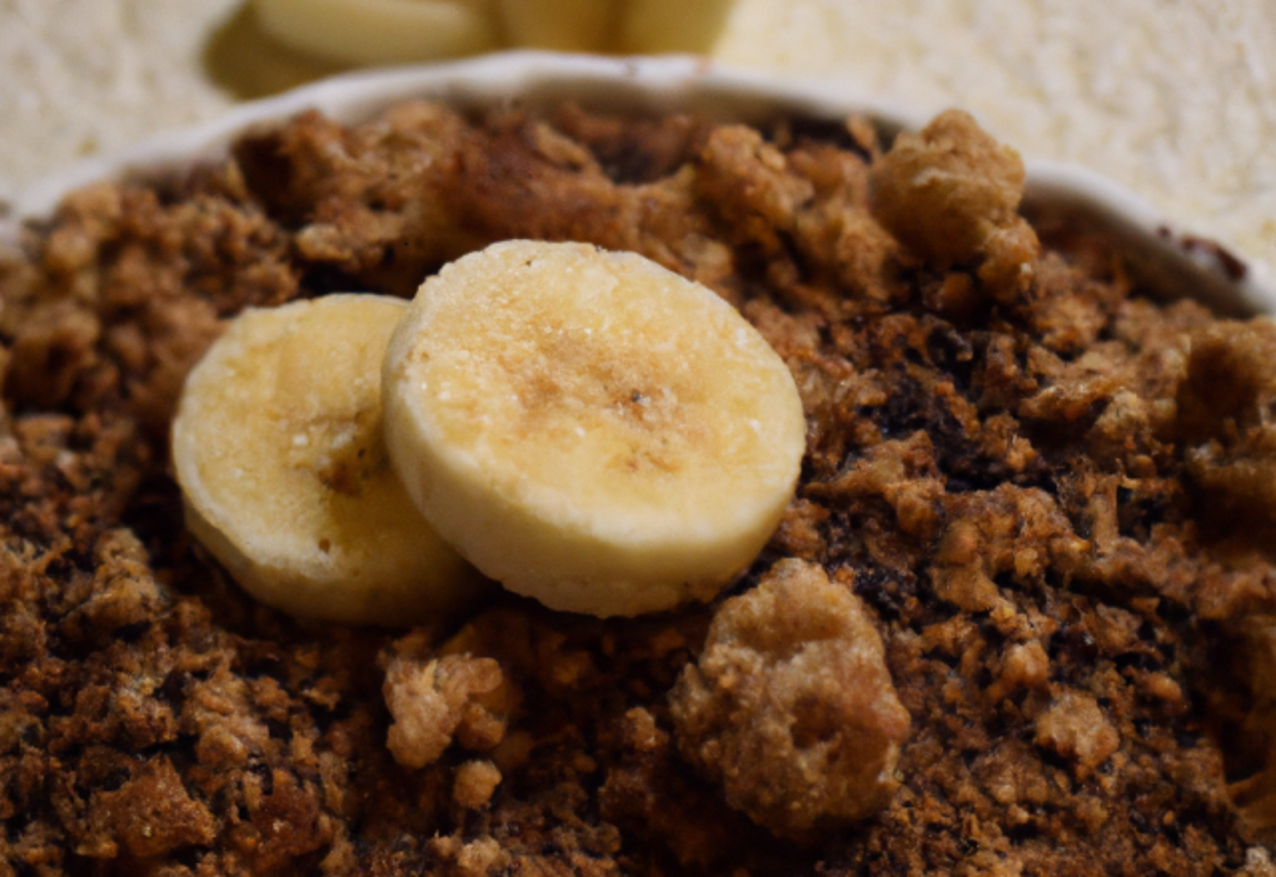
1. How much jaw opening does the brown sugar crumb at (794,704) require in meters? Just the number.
0.015
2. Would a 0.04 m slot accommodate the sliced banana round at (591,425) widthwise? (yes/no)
yes
